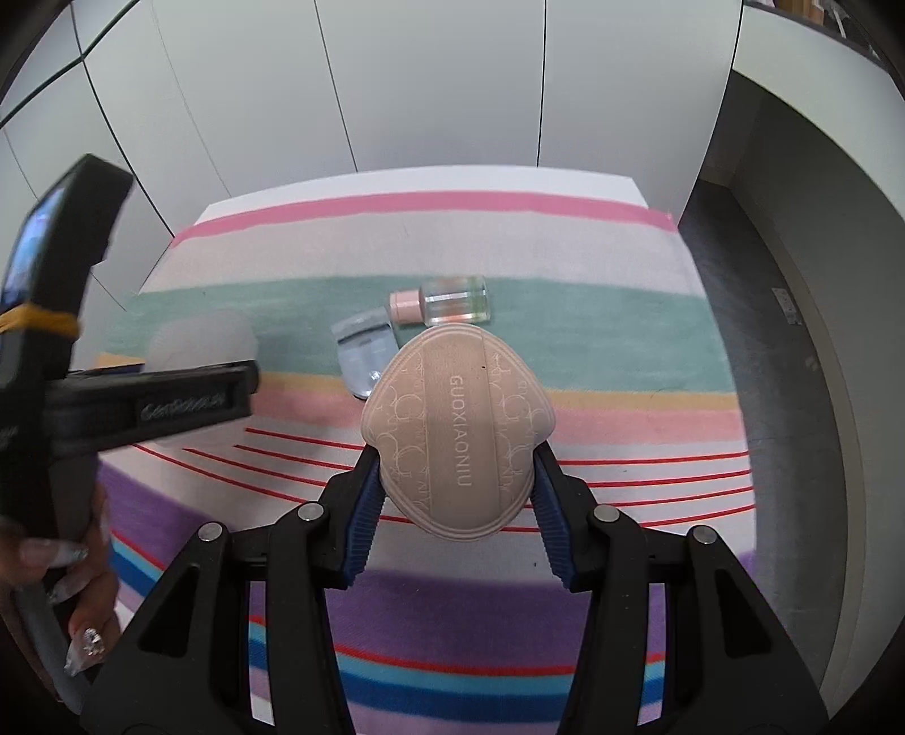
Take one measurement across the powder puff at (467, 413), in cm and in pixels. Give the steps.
True size ≈ 6.5 cm
Edge pixels: (407, 517), (508, 346)
Apparent size = √((508 − 407)² + (517 − 346)²) = 199 px
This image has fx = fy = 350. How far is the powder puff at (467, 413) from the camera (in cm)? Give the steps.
Distance = focal length × true size ÷ apparent size = 350 × 6.5 ÷ 199 = 11.4 cm
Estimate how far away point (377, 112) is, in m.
0.663
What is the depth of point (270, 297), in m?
0.253
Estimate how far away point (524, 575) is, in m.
0.147
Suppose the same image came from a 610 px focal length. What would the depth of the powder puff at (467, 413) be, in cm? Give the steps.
Distance = focal length × true size ÷ apparent size = 610 × 6.5 ÷ 199 = 19.9 cm
